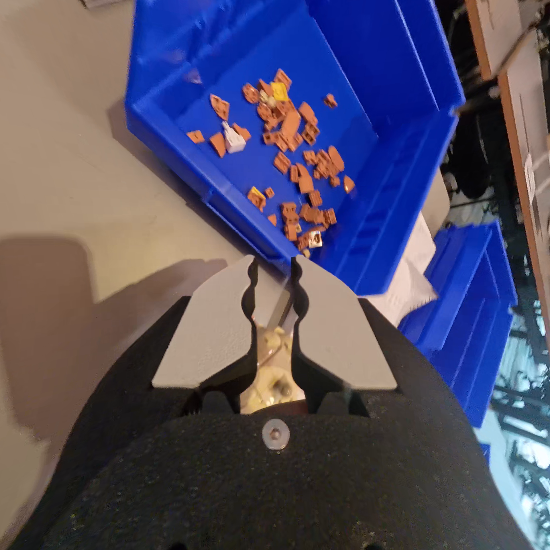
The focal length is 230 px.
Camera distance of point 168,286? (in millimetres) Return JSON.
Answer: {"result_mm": 191}
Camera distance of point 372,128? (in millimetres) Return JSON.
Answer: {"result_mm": 340}
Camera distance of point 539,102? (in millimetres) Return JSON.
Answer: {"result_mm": 1376}
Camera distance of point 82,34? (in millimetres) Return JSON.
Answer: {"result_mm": 160}
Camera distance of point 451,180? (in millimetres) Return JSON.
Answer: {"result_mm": 1989}
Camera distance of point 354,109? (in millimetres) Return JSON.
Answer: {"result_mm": 316}
